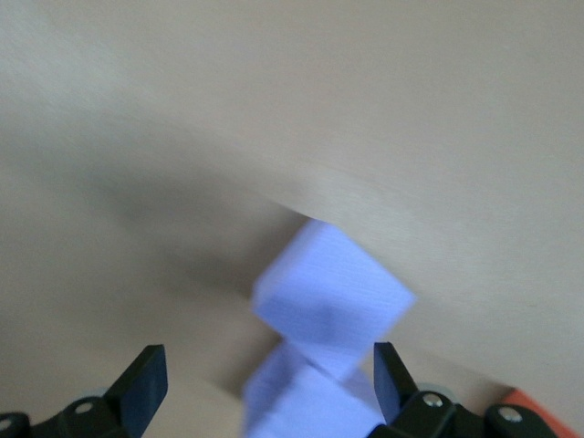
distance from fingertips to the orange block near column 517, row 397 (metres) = 0.196
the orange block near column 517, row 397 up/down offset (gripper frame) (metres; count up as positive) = -0.073
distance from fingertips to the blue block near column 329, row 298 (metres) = 0.039
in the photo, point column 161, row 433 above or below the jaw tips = below
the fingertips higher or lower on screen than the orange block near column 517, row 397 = higher
